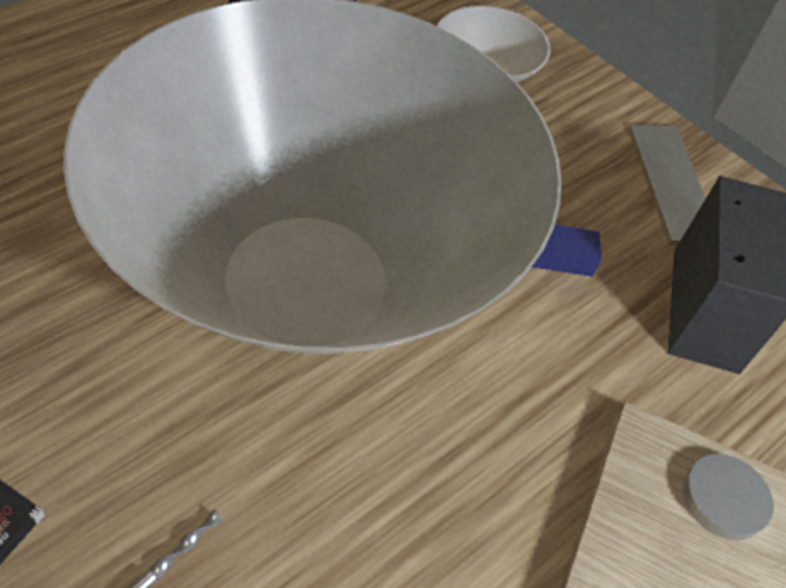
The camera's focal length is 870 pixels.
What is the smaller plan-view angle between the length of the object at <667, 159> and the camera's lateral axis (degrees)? 86
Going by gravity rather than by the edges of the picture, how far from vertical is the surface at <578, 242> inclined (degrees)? 90
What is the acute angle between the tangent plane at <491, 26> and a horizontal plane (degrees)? 53
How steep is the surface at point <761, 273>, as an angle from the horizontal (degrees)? 0
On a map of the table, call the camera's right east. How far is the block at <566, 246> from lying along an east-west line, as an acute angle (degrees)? 6
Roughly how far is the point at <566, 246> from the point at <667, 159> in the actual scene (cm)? 13.2
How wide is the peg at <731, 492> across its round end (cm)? 4.1
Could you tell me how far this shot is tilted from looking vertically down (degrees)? 37
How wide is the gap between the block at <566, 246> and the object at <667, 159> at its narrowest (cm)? 5.3
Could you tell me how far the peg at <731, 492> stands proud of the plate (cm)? 0.8
